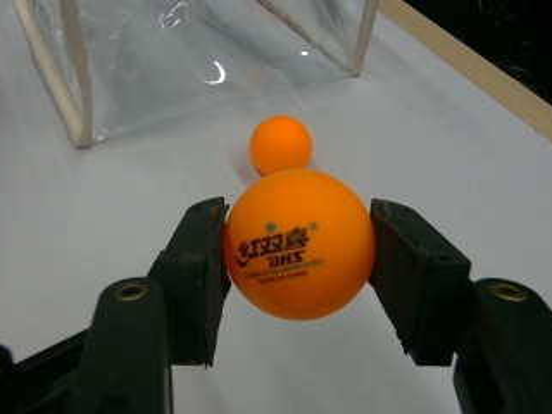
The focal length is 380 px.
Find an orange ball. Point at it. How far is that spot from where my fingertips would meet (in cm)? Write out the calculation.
Where the fingertips would meet: at (296, 228), depth ≈ 11.2 cm
Orange ball: at (299, 230), depth ≈ 7.1 cm
Forward = object depth - fingertip depth = 7.1 - 11.2 = -4.1 cm
Right of the fingertips ≈ -0.3 cm
Down from the fingertips ≈ -0.2 cm
Straight-line distance = sqrt(forward^2 + right^2 + down^2) = sqrt((-4.1)^2 + (-0.3)^2 + (-0.2)^2) = 4.1 cm
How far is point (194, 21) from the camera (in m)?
0.350
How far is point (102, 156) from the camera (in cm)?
24.0
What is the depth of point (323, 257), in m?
0.071
